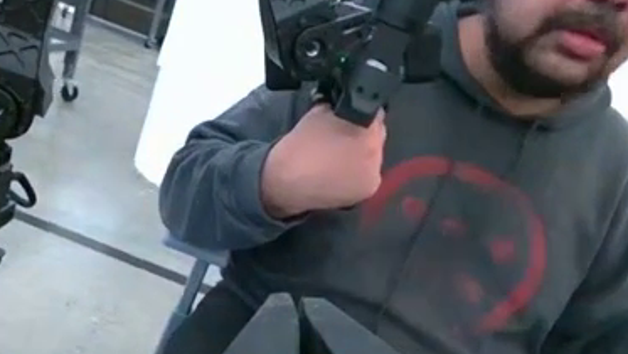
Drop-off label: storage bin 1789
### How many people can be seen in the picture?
Just one.

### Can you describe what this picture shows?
A bearded person in a dark hoodie with a red design sits indoors, raising a fist next to black mechanical equipment.

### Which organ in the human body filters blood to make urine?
The kidneys filter blood to make urine.

### Determine the distance from the spot at [71, 211] to the seated person near [457, 238]. (in cm)
Roughly 218 centimetres in a straight line.

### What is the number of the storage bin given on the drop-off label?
The storage bin number is 1789.

### Give me the range from the camera to the seated person near [457, 238]. (in cm)
It's about 64 centimetres away.

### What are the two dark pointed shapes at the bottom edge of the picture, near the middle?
They are the tips of the gripper's fingers.

